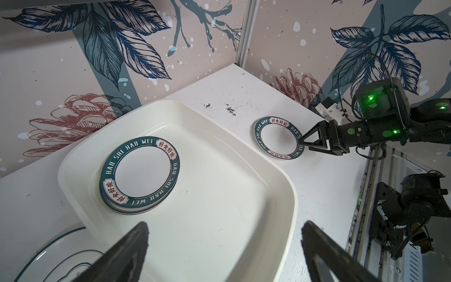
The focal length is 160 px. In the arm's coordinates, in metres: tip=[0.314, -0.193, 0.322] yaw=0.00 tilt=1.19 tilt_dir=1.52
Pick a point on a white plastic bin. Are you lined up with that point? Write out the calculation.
White plastic bin: at (219, 220)
Spot straight below the gripper: (205, 269)
Offset right in the picture ≈ 0.029 m
Offset up in the picture ≈ 0.088 m
Picture right, in the arm's axes = (cos(yaw), sin(yaw)) = (cos(0.00), sin(0.00)) = (1.000, 0.000)
Picture up, in the arm's axes = (-sin(yaw), cos(yaw)) = (0.000, 1.000)
Move = offset right × picture right + offset up × picture up = 0.029 × (1.000, 0.000) + 0.088 × (0.000, 1.000) = (0.029, 0.088) m
New position = tip + move = (0.314, -0.193) + (0.029, 0.088) = (0.343, -0.105) m
Length of the move = √(0.029² + 0.088²) = 0.093 m
Lined up (within 0.02 m)? 0.093 ≥ 0.02, so no
